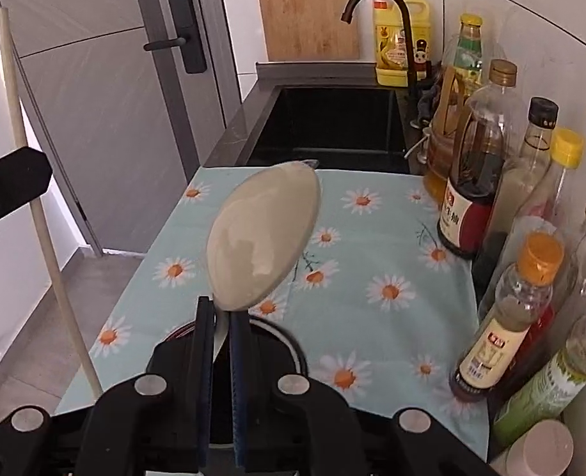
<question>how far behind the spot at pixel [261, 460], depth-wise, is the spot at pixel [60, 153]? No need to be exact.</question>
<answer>Approximately 133 cm</answer>
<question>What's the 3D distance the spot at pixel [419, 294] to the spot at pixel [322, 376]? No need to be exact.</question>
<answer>Approximately 16 cm</answer>
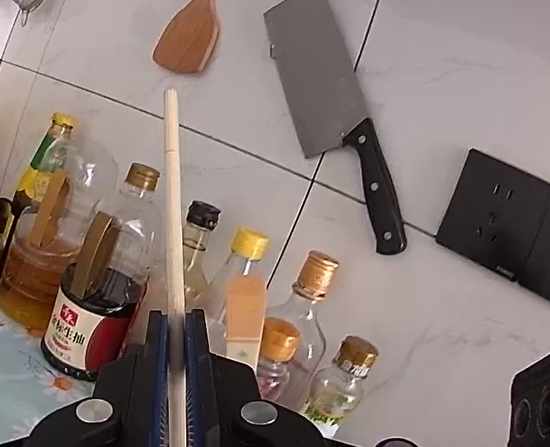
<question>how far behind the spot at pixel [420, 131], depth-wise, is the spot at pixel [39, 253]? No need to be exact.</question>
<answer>Approximately 10 cm</answer>
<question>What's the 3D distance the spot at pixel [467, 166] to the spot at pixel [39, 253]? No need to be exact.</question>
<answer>Approximately 48 cm</answer>
